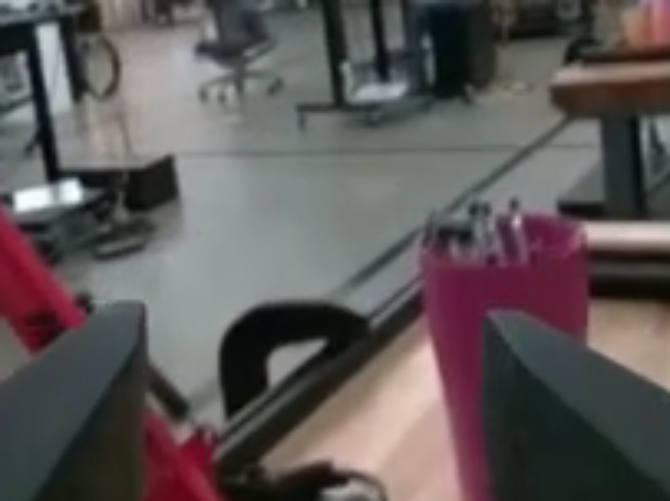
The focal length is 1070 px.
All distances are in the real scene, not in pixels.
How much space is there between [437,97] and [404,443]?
5245 mm

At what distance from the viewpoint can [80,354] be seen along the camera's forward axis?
0.303 feet

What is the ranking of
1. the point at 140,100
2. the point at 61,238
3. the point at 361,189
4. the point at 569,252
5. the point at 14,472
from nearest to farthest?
the point at 14,472 → the point at 569,252 → the point at 61,238 → the point at 361,189 → the point at 140,100

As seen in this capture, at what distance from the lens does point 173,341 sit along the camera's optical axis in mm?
3122

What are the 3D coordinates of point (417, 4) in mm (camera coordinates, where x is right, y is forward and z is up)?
(415, 5567, 1280)

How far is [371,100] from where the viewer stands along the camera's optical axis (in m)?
5.605

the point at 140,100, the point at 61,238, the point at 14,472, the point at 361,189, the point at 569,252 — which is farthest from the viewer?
the point at 140,100

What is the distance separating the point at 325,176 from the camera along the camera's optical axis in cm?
472.2

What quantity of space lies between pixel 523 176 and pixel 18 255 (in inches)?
155.87

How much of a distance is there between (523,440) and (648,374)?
0.574 metres

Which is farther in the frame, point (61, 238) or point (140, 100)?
point (140, 100)

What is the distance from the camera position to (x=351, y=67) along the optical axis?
5.925 metres

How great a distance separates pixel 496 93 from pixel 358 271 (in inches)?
97.27

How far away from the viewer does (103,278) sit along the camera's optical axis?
12.385ft

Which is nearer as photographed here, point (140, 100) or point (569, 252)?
point (569, 252)

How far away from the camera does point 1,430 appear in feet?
0.251

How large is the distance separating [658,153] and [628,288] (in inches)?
57.46

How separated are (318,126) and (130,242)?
1622 mm

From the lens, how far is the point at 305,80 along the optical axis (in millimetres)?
5987

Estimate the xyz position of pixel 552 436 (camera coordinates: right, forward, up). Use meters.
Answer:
(0.017, 0.090, -0.015)

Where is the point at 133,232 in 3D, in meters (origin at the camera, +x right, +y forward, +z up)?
(-0.800, 4.172, 0.073)

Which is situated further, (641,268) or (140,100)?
(140,100)

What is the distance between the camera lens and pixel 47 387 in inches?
3.32
